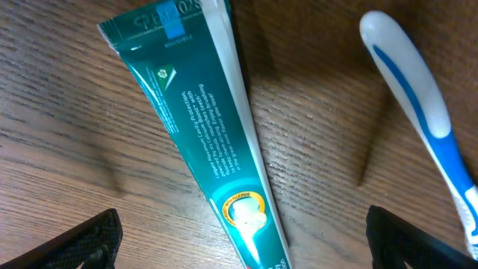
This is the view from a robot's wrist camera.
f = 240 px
Is the toothpaste at 169,37's pixel column index in the image higher than the toothbrush at 399,60's?
no
After giving the photo a quarter turn to the right, is the gripper above or below the toothbrush at 399,60?
above
